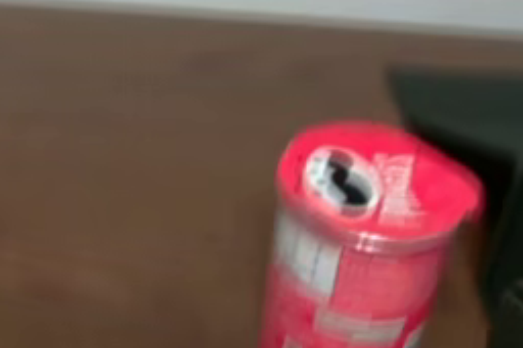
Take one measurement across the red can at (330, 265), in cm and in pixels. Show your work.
True size ≈ 6.1 cm
Edges: (274, 242), (429, 305)
Apparent size = √((429 - 274)² + (305 - 242)²) = 167 px
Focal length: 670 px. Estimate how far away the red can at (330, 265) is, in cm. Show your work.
Distance = focal length × true size / apparent size = 670 × 6.1 / 167 = 24.5 cm
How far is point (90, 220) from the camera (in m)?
0.371
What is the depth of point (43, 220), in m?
0.369
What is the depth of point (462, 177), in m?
0.254
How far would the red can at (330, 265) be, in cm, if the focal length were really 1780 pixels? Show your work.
Distance = focal length × true size / apparent size = 1780 × 6.1 / 167 = 65.0 cm
